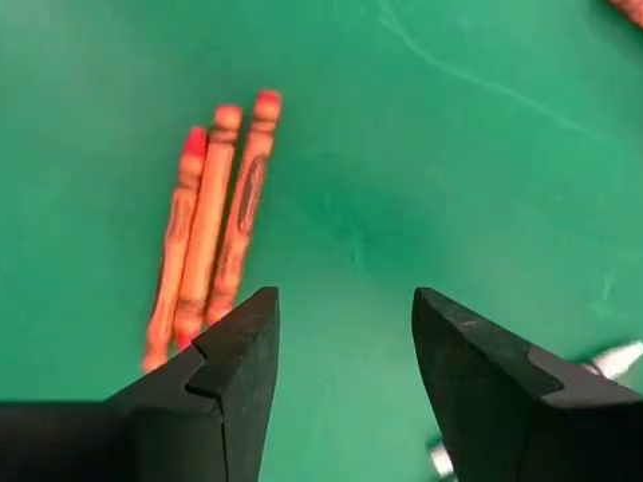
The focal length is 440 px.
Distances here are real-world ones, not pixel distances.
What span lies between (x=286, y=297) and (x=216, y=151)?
0.190ft

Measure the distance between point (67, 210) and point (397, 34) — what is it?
5.16 inches

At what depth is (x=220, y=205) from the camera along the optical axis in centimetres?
15.0

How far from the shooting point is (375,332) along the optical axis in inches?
6.55

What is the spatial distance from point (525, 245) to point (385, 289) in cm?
5.5

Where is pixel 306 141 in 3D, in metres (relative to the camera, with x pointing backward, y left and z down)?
(-0.153, 0.005, -0.035)

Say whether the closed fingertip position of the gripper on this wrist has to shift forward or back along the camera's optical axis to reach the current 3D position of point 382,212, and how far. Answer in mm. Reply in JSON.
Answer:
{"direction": "forward", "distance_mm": 49}

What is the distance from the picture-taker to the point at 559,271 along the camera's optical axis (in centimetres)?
16.7

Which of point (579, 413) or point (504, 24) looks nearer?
point (579, 413)

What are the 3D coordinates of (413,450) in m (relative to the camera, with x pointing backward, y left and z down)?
(-0.175, -0.037, 0.084)

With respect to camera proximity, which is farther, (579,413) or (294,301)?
(294,301)

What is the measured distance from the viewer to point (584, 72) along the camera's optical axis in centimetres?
15.5

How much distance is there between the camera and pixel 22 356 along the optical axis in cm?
16.0

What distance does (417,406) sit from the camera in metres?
0.172

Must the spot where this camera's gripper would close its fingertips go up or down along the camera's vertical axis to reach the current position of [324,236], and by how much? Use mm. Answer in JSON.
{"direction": "up", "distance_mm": 19}

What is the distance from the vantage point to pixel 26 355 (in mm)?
160

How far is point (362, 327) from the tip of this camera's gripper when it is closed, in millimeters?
58

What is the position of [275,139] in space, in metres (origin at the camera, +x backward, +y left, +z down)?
(-0.152, 0.016, -0.035)

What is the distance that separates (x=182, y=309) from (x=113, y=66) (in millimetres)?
87

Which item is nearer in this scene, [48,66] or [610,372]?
[48,66]

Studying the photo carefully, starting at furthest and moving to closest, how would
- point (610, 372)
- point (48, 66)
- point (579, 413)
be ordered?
1. point (610, 372)
2. point (48, 66)
3. point (579, 413)

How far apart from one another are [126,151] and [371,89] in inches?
3.48

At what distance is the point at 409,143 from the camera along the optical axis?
15.6 centimetres

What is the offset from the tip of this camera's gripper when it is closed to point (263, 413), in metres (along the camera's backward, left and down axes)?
(0.024, 0.020, 0.017)

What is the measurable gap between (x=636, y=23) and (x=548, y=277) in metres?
0.095

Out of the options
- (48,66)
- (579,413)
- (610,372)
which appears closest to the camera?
(579,413)

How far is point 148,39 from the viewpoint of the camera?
14.5cm
